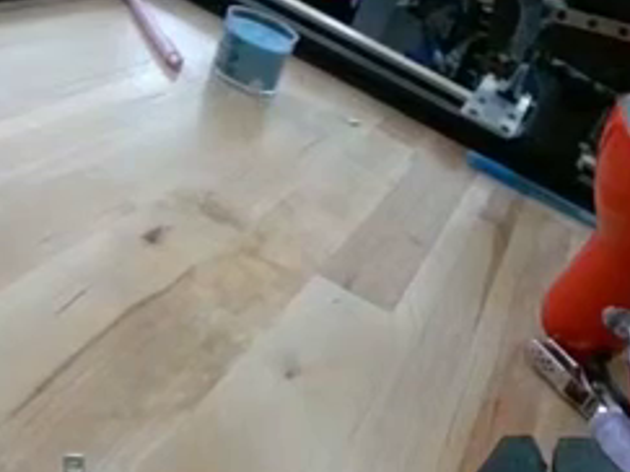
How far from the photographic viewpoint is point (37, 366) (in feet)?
1.056

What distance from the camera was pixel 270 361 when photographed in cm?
37.0

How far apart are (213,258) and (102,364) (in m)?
0.105

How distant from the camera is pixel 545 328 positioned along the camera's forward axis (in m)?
0.472

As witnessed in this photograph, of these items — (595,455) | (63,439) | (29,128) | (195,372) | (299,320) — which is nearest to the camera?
(595,455)

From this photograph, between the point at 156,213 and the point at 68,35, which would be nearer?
the point at 156,213

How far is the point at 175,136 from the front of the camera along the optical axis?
535 millimetres

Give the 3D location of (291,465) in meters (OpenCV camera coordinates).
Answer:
(-0.008, 0.087, 0.317)

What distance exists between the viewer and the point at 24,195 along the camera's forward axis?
418mm

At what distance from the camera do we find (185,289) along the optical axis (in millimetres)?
397

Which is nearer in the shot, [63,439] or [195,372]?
[63,439]

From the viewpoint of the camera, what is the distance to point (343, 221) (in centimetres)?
51.5

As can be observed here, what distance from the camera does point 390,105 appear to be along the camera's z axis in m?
0.759

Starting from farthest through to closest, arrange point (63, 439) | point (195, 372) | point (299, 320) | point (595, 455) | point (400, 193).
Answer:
point (400, 193)
point (299, 320)
point (195, 372)
point (63, 439)
point (595, 455)

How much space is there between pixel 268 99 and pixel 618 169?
303mm

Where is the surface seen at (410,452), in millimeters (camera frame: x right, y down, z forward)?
(40, 92, 348)

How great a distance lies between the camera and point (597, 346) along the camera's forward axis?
44.3 centimetres

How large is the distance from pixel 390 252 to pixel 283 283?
0.312 feet

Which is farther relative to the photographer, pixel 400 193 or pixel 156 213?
pixel 400 193

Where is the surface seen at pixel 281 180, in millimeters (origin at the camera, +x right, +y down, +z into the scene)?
(-18, -33, 536)

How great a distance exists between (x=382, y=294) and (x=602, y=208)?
127 mm

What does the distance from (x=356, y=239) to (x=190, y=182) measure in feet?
0.319

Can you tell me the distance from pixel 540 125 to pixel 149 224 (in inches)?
15.53
